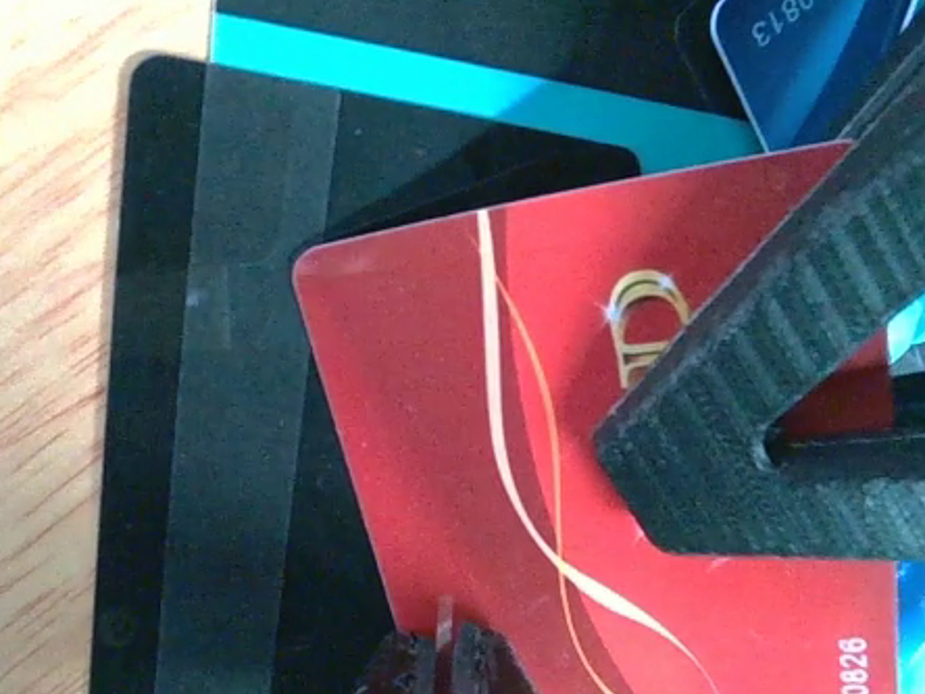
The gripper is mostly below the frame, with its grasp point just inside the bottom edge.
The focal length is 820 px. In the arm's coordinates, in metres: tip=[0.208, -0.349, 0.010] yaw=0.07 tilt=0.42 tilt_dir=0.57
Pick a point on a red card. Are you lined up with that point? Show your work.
Red card: pixel (719, 690)
Going straight down, the gripper lands at: (442, 677)
Gap right in the image ≈ 0.028 m
Gap up in the image ≈ 0.001 m
Image right, in the arm's axes = (cos(yaw), sin(yaw)) = (cos(0.07), sin(0.07)) = (0.998, 0.070)
Image up, in the arm's axes = (-sin(yaw), cos(yaw)) = (-0.070, 0.998)
Move = gap right × image right + gap up × image up = 0.028 × (0.998, 0.070) + 0.001 × (-0.070, 0.998) = (0.028, 0.003) m
Target = tip + move = (0.208, -0.349) + (0.028, 0.003) = (0.236, -0.346) m
Length of the move = √(0.028² + 0.003²) = 0.028 m
Lined up (within 0.02 m)? 0.028 ≥ 0.02, so no
